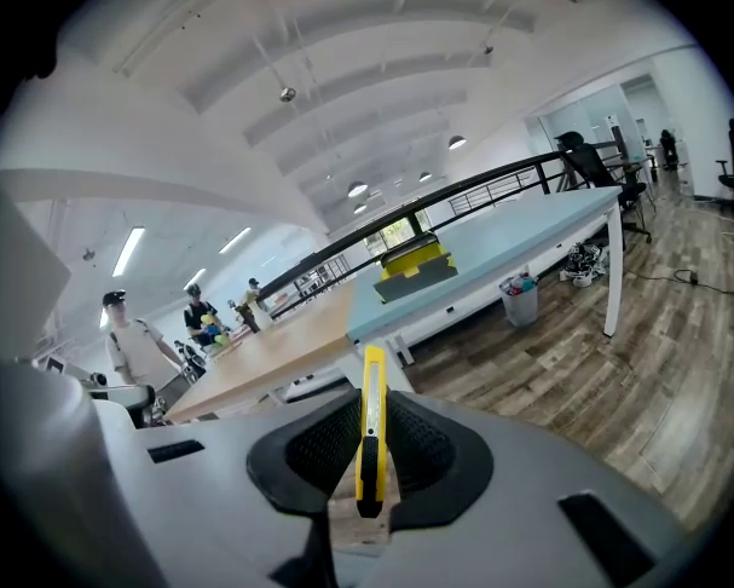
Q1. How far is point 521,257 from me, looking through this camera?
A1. ~14.1 inches

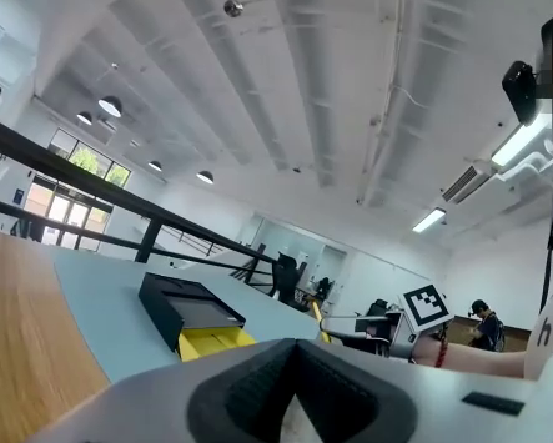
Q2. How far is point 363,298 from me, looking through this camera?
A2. ~166.1 inches

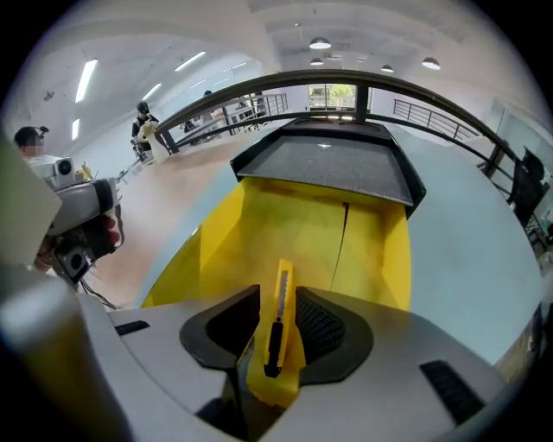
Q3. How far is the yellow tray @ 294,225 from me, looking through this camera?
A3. ~6.2 inches

